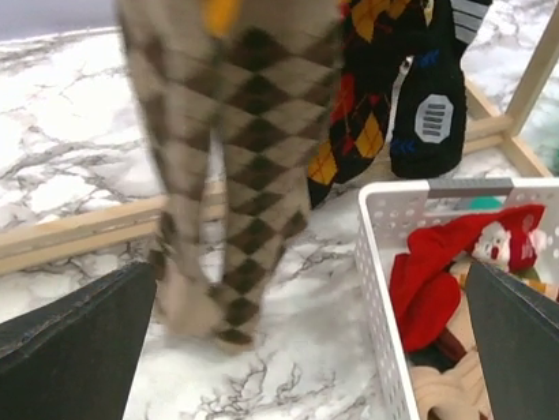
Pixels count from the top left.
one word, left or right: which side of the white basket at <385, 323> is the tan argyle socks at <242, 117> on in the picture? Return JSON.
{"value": "left"}
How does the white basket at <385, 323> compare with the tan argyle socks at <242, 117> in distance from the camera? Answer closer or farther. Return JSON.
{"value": "farther"}
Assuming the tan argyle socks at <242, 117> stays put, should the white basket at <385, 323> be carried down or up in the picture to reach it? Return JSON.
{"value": "up"}
